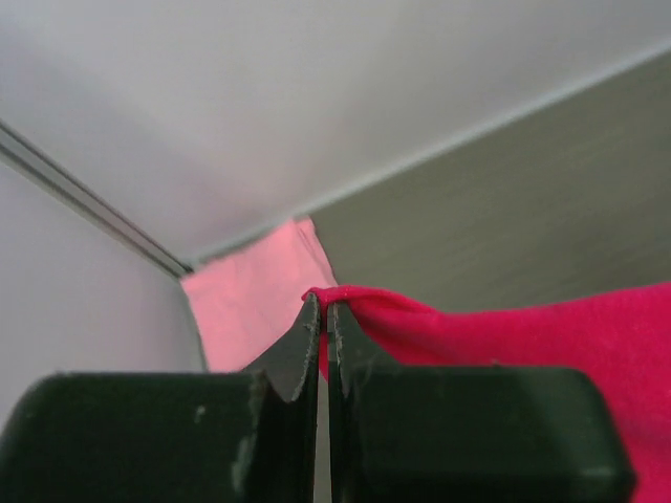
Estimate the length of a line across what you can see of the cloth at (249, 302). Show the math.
True size ≈ 24.1 cm
Endpoints: (198, 329), (327, 262)
Apparent size = √((327 - 198)² + (329 - 262)²) = 145 px
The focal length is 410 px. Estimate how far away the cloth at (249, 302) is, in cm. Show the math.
Distance from the camera = focal length × true size / apparent size = 410 × 24.1 / 145 = 68.1 cm
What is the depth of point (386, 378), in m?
0.038
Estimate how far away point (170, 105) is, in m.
0.553
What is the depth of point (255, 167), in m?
0.681
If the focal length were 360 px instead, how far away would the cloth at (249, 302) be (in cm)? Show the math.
Distance from the camera = focal length × true size / apparent size = 360 × 24.1 / 145 = 59.8 cm
